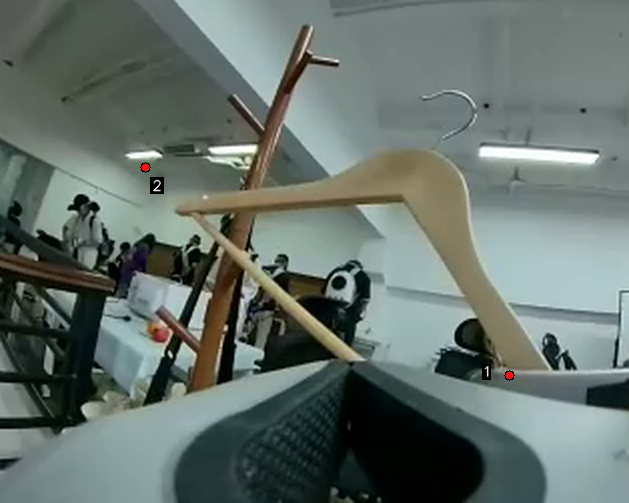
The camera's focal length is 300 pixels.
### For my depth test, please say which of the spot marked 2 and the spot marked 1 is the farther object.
The spot marked 2.

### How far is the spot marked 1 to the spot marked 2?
6.85 meters.

